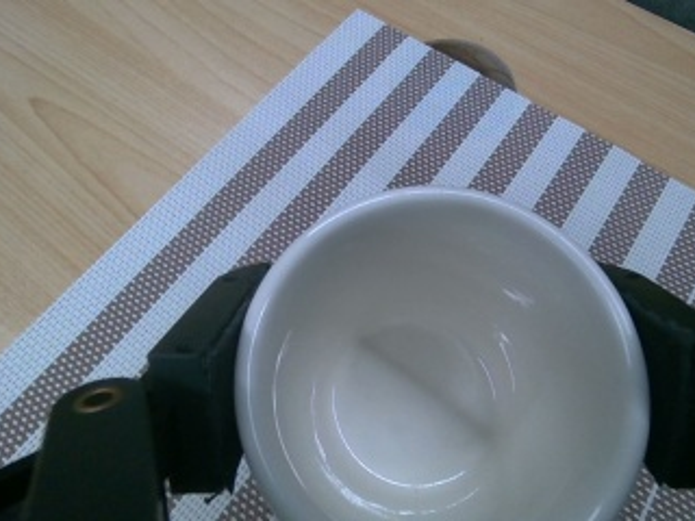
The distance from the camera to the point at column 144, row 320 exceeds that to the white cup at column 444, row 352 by 6 cm.
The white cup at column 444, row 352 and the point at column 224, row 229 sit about 9 cm from each other.
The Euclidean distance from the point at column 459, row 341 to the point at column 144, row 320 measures 10 cm.
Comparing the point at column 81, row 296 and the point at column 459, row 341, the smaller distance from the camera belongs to the point at column 459, row 341.
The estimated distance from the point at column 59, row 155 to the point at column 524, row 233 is 17 cm.
